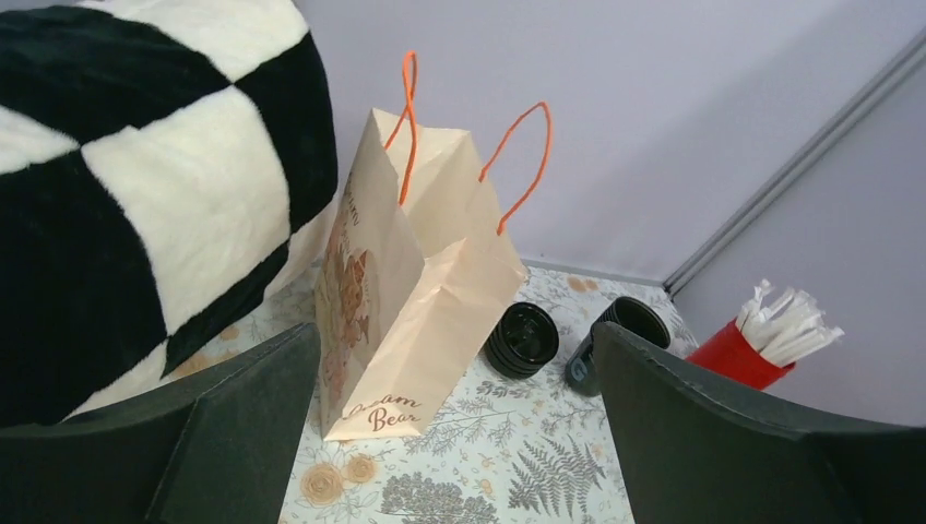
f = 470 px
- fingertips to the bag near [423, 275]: 20 cm
